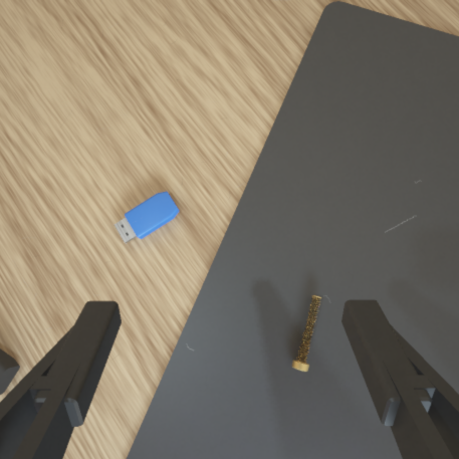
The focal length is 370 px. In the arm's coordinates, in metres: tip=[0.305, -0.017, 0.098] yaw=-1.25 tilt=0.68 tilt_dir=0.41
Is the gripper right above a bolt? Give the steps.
Bolt: at (307, 336)
Spot straight below the gripper: (246, 309)
Offset right in the picture ~ 0.035 m
Offset up in the picture ~ -0.016 m
Picture right, in the arm's axes = (cos(yaw), sin(yaw)) = (cos(-1.25), sin(-1.25)) = (0.315, -0.949)
Picture up, in the arm's axes = (-sin(yaw), cos(yaw)) = (0.949, 0.315)
Move = offset right * picture right + offset up * picture up = 0.035 * (0.315, -0.949) + (-0.016) * (0.949, 0.315) = (-0.004, -0.038) m
Goal = tip + move = (0.305, -0.017) + (-0.004, -0.038) = (0.301, -0.055) m
Distance to move = sqrt((-0.004)**2 + (-0.038)**2) = 0.038 m
Lined up (within 0.02 m)? 0.038 >= 0.02, so no
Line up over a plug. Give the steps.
Plug: at (147, 217)
Spot straight below the gripper: (246, 309)
Offset right in the picture ~ -0.061 m
Offset up in the picture ~ 0.057 m
Picture right, in the arm's axes = (cos(yaw), sin(yaw)) = (cos(-1.25), sin(-1.25)) = (0.315, -0.949)
Picture up, in the arm's axes = (-sin(yaw), cos(yaw)) = (0.949, 0.315)
Move = offset right * picture right + offset up * picture up = -0.061 * (0.315, -0.949) + 0.057 * (0.949, 0.315) = (0.035, 0.076) m
Goal = tip + move = (0.305, -0.017) + (0.035, 0.076) = (0.340, 0.059) m
Distance to move = sqrt(0.035**2 + 0.076**2) = 0.084 m
Already lined up (within 0.02 m)? 0.084 >= 0.02, so no
